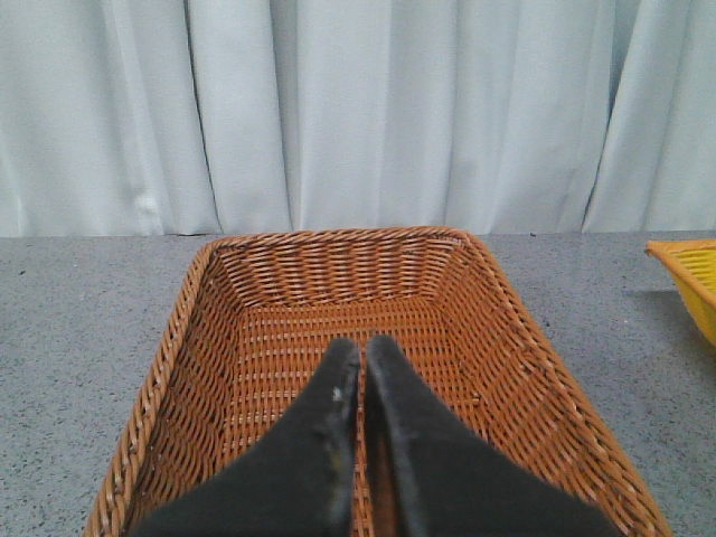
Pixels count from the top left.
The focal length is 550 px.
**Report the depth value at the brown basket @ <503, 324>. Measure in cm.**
Approximately 37.8 centimeters.

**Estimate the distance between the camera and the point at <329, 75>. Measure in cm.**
Approximately 56.0 centimeters.

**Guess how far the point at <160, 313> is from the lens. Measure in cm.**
Approximately 49.2 centimeters.

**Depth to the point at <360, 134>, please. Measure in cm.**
Approximately 58.9 centimeters.

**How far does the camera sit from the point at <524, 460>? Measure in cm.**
Approximately 31.5 centimeters.

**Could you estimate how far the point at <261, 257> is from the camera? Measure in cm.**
Approximately 47.9 centimeters.

